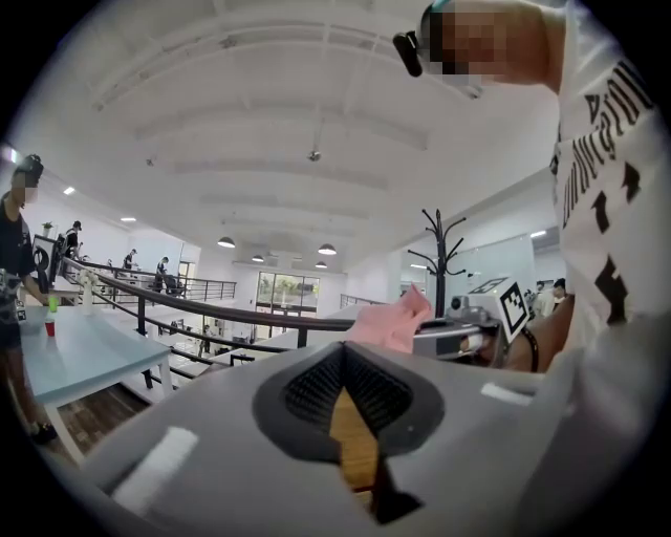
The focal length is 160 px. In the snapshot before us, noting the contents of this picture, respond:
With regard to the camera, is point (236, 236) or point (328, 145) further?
point (236, 236)

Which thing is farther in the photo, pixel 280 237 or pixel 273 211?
pixel 280 237

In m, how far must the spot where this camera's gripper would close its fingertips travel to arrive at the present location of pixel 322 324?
0.941

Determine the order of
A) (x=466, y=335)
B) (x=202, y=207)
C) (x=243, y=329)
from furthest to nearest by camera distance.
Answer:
(x=243, y=329) → (x=202, y=207) → (x=466, y=335)

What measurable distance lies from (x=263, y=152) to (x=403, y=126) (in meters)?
2.599

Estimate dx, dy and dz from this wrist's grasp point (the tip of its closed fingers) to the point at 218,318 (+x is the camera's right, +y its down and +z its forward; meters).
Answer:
(-0.809, 0.298, 0.769)

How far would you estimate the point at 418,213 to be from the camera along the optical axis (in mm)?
2317

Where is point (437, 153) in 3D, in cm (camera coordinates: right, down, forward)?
(144.9, -164.4, 179.9)

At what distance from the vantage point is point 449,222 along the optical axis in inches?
70.25

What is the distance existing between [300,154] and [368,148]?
131.5 centimetres

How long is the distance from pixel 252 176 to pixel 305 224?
2473 mm

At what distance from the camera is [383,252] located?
373.0 cm

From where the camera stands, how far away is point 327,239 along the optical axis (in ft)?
20.431

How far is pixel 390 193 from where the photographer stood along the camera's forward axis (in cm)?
341.1

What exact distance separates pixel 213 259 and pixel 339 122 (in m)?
6.281

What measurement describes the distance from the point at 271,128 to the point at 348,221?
3434 mm

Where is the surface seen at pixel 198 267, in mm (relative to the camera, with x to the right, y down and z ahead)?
(-4945, 78, 4520)

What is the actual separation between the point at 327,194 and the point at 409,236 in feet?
8.121

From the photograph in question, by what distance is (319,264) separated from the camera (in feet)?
23.137

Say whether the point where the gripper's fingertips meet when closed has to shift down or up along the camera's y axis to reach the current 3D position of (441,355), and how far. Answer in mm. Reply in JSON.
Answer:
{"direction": "down", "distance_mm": 40}

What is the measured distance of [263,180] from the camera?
3447 millimetres

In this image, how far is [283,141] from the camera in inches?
92.24

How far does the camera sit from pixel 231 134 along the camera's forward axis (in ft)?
6.722

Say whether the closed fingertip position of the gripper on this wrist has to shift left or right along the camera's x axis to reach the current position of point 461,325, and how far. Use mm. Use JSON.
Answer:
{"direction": "right", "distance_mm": 134}

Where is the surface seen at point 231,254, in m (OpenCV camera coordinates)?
(-4.886, -0.522, 6.384)

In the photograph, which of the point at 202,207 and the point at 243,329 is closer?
the point at 202,207

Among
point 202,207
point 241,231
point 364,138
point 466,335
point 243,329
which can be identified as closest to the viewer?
point 466,335
